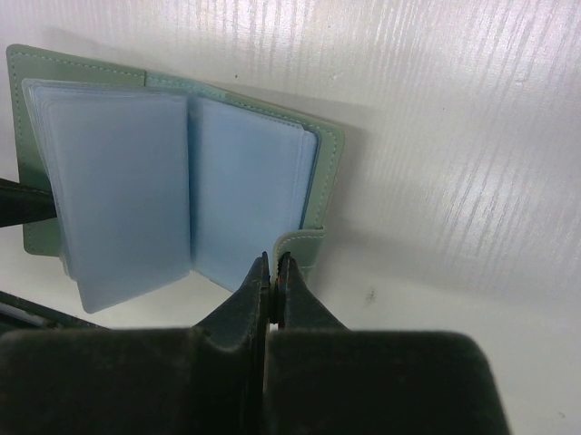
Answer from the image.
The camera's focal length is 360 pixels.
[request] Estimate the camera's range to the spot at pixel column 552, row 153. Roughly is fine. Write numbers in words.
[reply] Fourteen centimetres
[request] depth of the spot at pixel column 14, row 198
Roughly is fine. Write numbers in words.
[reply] Fifteen centimetres
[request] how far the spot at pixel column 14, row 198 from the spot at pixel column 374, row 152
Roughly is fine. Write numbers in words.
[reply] Sixteen centimetres
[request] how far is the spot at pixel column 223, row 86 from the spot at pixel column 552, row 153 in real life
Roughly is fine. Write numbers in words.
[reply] Fourteen centimetres
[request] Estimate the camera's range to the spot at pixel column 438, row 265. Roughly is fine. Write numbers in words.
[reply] Seventeen centimetres
